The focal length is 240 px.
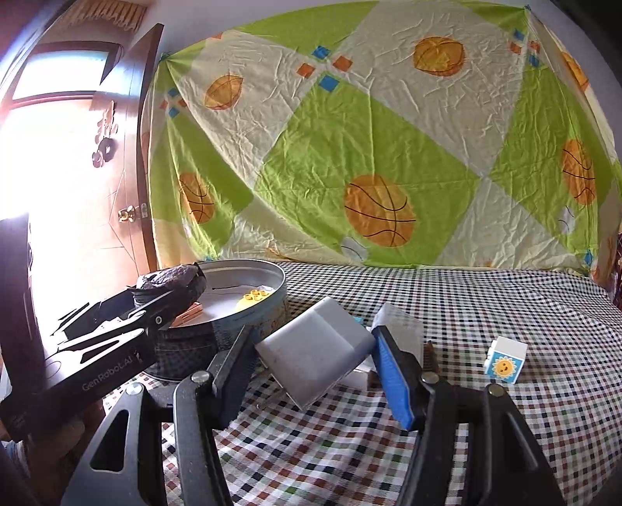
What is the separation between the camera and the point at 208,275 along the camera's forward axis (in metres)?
0.437

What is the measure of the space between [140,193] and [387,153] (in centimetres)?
82.4

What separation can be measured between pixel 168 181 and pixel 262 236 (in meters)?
0.408

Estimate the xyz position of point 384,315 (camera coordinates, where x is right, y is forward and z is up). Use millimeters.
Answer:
(69, 223, -46)

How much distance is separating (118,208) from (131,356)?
1036 millimetres

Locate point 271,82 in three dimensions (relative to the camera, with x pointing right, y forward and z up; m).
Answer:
(-0.106, 0.454, 0.461)

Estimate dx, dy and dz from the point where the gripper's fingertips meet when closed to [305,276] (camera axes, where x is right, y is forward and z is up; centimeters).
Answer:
(-1.9, 38.8, 1.7)

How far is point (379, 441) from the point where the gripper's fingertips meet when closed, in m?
0.103

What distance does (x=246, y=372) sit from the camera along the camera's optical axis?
0.088m

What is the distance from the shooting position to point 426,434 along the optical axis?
0.149 ft

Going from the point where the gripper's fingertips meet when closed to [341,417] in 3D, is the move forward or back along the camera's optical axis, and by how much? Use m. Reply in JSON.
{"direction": "forward", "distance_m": 0.039}

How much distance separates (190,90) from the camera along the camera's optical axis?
0.519m

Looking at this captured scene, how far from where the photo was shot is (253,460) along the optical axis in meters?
0.126

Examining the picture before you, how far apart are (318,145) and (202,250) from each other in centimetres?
46.0

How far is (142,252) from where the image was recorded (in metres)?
0.748

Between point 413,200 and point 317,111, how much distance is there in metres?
0.287

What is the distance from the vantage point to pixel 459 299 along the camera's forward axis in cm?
34.3

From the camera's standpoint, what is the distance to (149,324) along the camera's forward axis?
0.386 ft

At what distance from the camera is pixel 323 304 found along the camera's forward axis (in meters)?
0.117

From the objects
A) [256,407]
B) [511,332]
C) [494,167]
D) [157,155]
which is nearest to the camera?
[256,407]

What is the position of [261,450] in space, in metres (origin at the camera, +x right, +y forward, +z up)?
(-0.038, 0.134, -0.134)

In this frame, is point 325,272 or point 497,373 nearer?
point 497,373

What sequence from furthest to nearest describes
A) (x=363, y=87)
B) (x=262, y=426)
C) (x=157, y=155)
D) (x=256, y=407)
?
(x=157, y=155)
(x=363, y=87)
(x=256, y=407)
(x=262, y=426)

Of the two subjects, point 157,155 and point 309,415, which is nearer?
point 309,415

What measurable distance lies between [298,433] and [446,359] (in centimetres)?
17.0

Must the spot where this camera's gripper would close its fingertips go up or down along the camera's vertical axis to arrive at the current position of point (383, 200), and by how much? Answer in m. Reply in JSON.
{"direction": "up", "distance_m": 0.178}
